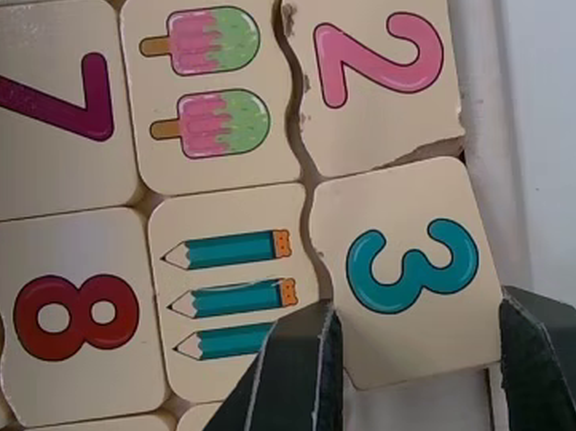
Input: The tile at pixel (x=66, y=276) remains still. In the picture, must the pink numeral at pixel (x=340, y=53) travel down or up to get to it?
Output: Down
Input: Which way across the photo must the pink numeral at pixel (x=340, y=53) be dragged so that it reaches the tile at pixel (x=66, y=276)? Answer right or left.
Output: Left
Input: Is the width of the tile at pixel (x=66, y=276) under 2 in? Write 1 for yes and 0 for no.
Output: 1
